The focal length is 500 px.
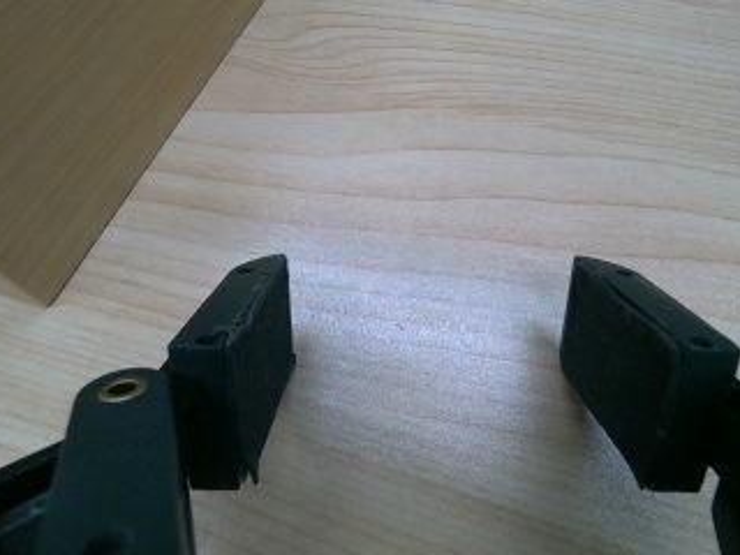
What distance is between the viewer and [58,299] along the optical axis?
116mm

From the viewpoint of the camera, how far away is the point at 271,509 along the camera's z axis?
0.308 feet

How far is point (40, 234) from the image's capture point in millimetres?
107

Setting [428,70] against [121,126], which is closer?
[121,126]

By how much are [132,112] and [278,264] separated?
0.216 feet

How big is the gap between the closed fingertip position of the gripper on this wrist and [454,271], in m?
0.014

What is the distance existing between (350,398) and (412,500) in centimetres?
2.3

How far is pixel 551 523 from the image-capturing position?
0.092 m

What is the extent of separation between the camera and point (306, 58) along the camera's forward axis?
15.5 cm

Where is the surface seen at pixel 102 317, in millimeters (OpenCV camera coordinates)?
(-60, 9, 114)

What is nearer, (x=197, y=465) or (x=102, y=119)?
(x=197, y=465)

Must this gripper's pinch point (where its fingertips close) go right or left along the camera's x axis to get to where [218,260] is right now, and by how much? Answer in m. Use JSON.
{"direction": "left", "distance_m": 0.049}

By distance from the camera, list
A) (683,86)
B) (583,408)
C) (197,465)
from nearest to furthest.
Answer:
(197,465) → (583,408) → (683,86)

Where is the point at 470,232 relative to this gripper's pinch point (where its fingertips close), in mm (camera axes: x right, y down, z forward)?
(12, -20, 11)

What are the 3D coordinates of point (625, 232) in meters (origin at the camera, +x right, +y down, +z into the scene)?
(0.063, -0.011, 0.122)

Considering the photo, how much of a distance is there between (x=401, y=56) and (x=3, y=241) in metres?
0.116

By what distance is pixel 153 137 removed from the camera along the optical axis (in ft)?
0.439

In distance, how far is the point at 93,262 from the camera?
4.76 inches

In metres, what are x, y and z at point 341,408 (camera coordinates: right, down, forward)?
(-0.006, 0.027, 0.103)

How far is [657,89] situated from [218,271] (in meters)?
0.135

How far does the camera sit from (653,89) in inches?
5.73

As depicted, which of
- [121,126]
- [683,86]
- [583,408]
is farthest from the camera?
[683,86]

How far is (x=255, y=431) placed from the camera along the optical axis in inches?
2.93

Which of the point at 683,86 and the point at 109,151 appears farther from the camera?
the point at 683,86

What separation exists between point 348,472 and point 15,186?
3.35 inches

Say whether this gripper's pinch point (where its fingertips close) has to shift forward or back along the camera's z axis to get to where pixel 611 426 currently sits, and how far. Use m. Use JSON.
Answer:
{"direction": "back", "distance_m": 0.034}

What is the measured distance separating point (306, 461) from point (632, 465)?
0.058 metres
